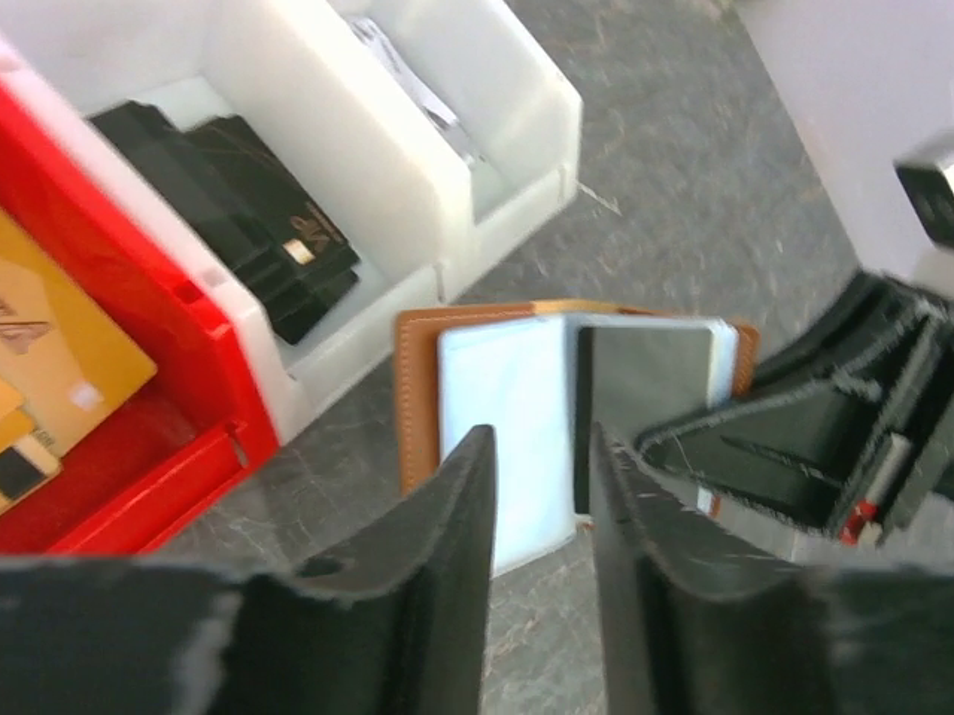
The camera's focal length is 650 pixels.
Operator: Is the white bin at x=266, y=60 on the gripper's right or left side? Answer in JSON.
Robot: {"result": "left"}
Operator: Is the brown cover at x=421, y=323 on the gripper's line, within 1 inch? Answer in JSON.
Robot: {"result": false}
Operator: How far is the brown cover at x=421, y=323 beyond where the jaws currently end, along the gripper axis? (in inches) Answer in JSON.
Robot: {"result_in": 2.6}
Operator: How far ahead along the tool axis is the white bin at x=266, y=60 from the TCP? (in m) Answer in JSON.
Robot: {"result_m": 0.212}
